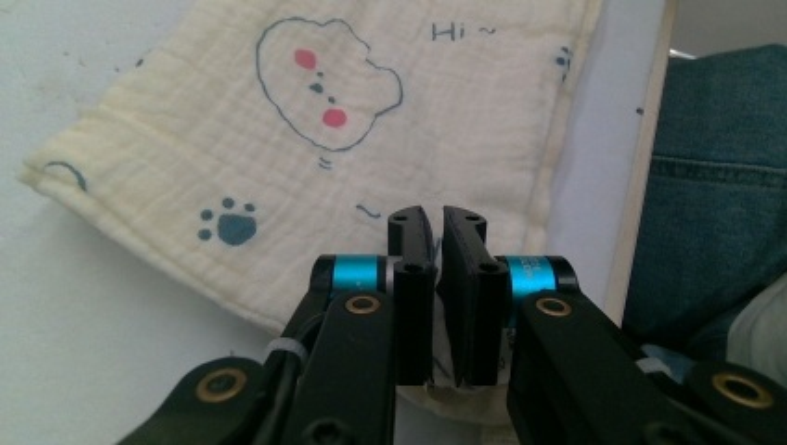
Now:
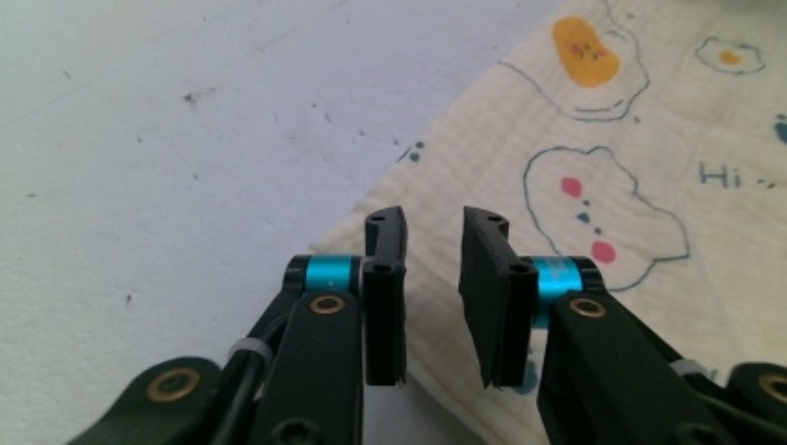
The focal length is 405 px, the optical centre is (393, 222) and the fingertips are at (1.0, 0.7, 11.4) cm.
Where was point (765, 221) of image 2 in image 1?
[484, 61]
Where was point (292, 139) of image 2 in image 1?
[41, 90]
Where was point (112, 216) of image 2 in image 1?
out of view
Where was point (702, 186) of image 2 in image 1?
[432, 43]
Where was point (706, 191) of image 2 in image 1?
[435, 47]
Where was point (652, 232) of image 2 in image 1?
[375, 90]
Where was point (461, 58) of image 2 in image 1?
out of view
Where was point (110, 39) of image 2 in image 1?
out of view
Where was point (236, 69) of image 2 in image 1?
out of view
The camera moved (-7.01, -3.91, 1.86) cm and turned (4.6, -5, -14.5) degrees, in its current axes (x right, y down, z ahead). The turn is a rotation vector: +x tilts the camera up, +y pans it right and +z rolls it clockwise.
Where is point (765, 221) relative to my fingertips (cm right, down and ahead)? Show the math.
Match in image 1: (484, 61)
Lens distortion: small
With the camera's turn undone = (484, 61) rotated by (-4.6, 5, 14.5) degrees = (553, 125)
Disparity in x = 553 - 765 = -212 px
Pixels from centre = 553 - 393 = 160 px
Depth = (focal length * move right - pixels from centre * move ahead) / disparity = (405 * (-7.01) - 160 * 1.86) / (-212) = (-2839.05 - 297.6) / (-212) = -3136.65 / (-212) = 14.8 cm
Right of the camera: about 13.8 cm
Down from the camera: about 0.0 cm
From the fingertips = (right, down, depth) - fingertips = (13.8, 0.0, 14.8) - (1.0, 0.7, 11.4) = (12.8, -0.7, 3.4) cm
Between the fingers? no
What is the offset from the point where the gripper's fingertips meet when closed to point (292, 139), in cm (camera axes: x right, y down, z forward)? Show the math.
Match in image 1: (41, 90)
Lens distortion: small
With the camera's turn undone = (41, 90) rotated by (-4.6, 5, 14.5) degrees = (143, 60)
Disparity in x = 143 - 292 = -149 px
Pixels from centre = 143 - 393 = -250 px
Depth = (focal length * move right - pixels from centre * move ahead) / disparity = (405 * (-7.01) - (-250) * 1.86) / (-149) = (-2839.05 - (-465)) / (-149) = -2374.05 / (-149) = 15.9 cm
Right of the camera = (x - centre x) * depth / focal length = (292 - 393) * 15.9 / 405 = -4.0 cm
Down from the camera = (y - centre y) * depth / focal length = (139 - 222) * 15.9 / 405 = -3.3 cm
From the fingertips = (right, down, depth) - fingertips = (-4.0, -3.3, 15.9) - (1.0, 0.7, 11.4) = (-5.0, -4.0, 4.5) cm
Between the fingers? no
